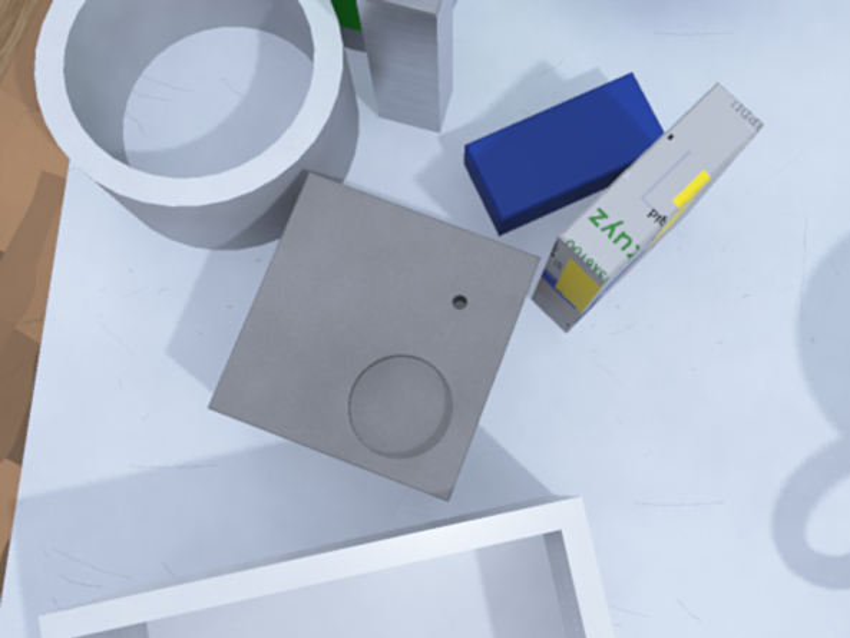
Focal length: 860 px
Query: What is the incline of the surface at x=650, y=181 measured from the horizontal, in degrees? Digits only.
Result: 0
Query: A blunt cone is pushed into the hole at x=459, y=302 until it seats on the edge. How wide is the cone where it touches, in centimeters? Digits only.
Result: 0.4
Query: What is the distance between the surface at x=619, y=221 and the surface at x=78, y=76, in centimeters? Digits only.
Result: 17.6
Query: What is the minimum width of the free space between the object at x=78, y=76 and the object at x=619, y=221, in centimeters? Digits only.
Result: 7.8
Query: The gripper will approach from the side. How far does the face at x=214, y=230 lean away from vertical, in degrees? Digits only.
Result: 0
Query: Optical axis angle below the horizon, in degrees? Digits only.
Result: 79
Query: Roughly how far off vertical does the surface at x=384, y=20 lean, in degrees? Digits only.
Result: 0
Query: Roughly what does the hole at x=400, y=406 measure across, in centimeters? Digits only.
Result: 3.0
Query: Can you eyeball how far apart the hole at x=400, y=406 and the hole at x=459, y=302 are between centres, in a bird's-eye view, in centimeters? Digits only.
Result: 3.5
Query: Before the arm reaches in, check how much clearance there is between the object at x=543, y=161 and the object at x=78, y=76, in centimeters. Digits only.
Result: 3.9
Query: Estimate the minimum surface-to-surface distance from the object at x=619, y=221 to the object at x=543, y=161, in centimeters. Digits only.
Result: 0.4
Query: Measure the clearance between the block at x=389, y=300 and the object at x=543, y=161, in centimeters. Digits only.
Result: 1.5
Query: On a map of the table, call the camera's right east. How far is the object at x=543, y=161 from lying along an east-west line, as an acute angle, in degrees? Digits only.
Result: 24
